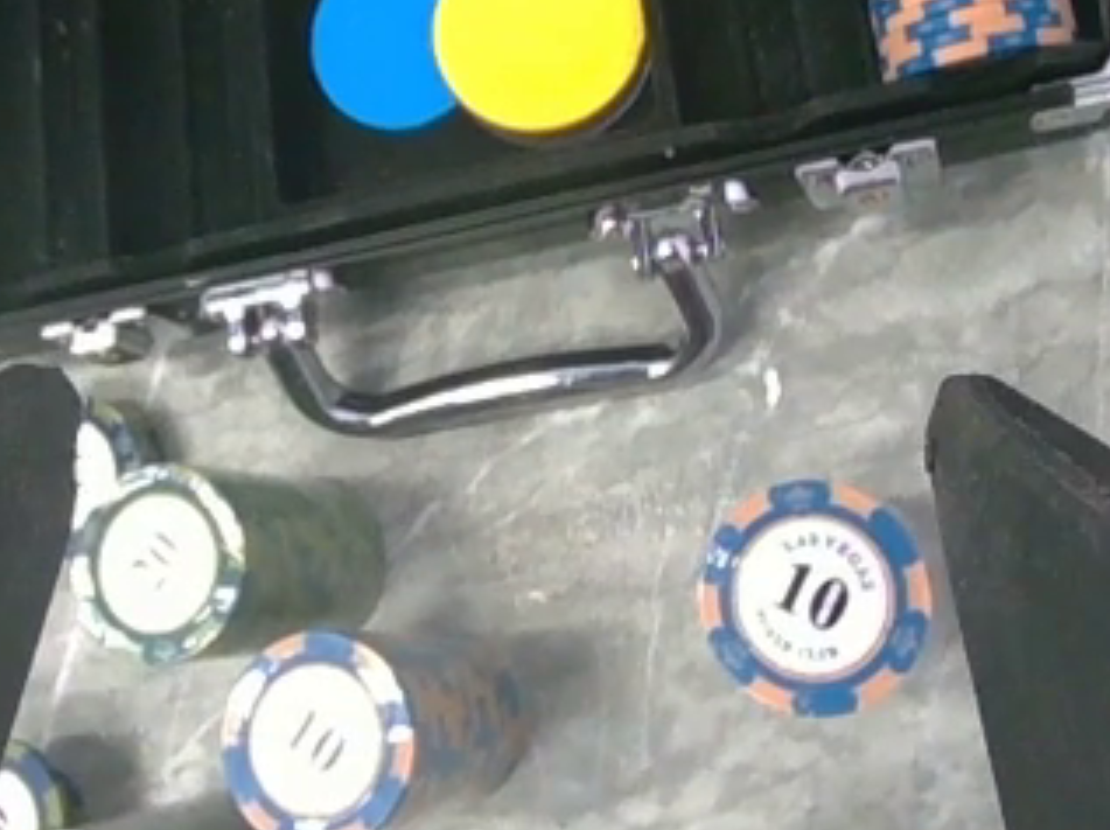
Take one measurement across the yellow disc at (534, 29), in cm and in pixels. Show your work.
Real span ≈ 5.0 cm
Opposite edges: (435, 29), (646, 29)
Span in pixels = 646 − 435 = 211 px
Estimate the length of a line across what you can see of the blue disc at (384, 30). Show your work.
Real span ≈ 3.1 cm
Opposite edges: (312, 26), (431, 34)
Span in pixels = √((431 − 312)² + (34 − 26)²) = 119 px
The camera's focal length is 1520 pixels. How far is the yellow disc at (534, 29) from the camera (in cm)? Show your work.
Distance from the camera = focal length × real span ÷ span in pixels = 1520 × 5.0 ÷ 211 = 36.0 cm
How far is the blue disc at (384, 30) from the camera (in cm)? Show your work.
Distance from the camera = focal length × real span ÷ span in pixels = 1520 × 3.1 ÷ 119 = 39.6 cm
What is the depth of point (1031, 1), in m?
0.29
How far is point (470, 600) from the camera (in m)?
0.35
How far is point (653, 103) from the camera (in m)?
0.34
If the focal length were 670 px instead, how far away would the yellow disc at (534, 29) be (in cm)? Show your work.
Distance from the camera = focal length × real span ÷ span in pixels = 670 × 5.0 ÷ 211 = 15.9 cm
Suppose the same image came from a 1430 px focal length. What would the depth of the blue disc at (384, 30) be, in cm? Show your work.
Distance from the camera = focal length × real span ÷ span in pixels = 1430 × 3.1 ÷ 119 = 37.3 cm
